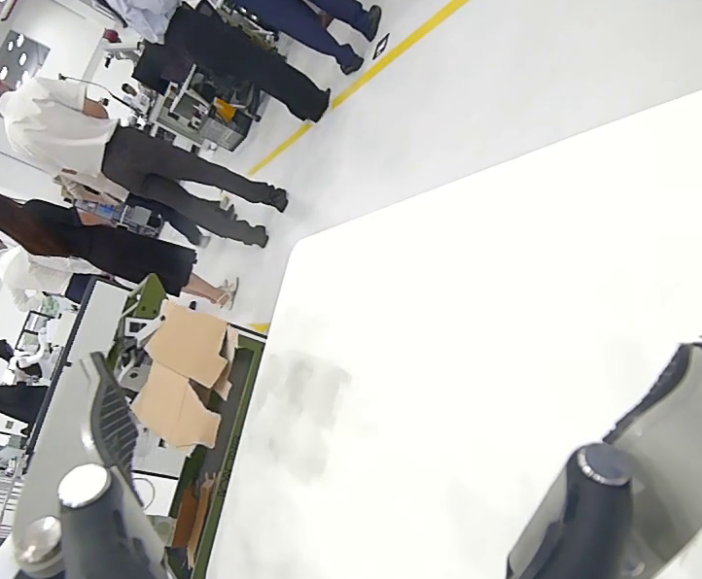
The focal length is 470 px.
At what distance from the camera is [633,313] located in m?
0.303

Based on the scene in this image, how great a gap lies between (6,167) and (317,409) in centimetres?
529.1

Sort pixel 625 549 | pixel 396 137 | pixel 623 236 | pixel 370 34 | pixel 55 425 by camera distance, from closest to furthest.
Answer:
pixel 625 549
pixel 55 425
pixel 623 236
pixel 396 137
pixel 370 34

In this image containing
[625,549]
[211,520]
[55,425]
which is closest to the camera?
[625,549]

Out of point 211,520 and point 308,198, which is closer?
point 211,520

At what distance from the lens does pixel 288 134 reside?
3.255 metres

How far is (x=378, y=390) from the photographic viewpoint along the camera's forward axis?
508mm

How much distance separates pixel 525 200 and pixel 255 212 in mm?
2945

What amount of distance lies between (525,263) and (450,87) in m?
1.614

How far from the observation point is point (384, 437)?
474 millimetres

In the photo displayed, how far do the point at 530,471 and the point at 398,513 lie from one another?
0.150 meters

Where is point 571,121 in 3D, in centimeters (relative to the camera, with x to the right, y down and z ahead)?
(58.3, -45.5, 123.1)

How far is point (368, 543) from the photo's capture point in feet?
1.442

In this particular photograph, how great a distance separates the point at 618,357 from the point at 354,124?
233.5cm

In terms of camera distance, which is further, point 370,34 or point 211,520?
point 370,34

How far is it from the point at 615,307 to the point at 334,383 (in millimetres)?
357

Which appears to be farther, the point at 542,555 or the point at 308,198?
the point at 308,198

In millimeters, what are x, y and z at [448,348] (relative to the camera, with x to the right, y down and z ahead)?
(90, 55, 440)

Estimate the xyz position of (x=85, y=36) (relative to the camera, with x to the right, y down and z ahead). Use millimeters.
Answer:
(-3484, -3309, 6069)

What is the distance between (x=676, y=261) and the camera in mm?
290

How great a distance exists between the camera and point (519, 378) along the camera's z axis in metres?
0.362

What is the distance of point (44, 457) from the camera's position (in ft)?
0.294

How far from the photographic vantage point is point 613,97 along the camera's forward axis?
1.145m
